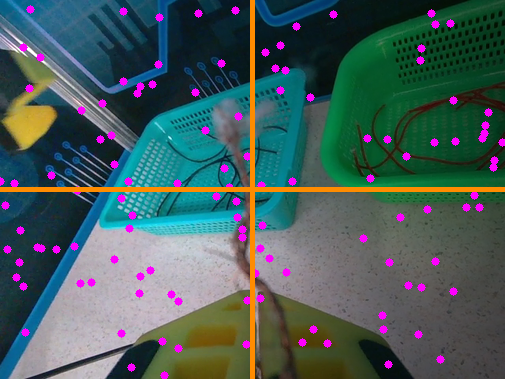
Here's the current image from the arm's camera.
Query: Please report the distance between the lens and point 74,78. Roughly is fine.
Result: 75 centimetres.
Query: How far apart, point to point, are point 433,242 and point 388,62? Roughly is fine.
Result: 26 centimetres.
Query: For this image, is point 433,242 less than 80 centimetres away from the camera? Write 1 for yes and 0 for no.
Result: 1
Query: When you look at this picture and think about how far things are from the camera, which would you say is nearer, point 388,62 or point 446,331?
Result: Point 446,331.
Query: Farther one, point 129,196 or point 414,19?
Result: Point 129,196.
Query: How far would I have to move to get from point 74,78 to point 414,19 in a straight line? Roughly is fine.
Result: 74 centimetres.
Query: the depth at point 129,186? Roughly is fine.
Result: 57 centimetres.
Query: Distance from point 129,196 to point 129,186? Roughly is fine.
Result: 2 centimetres.
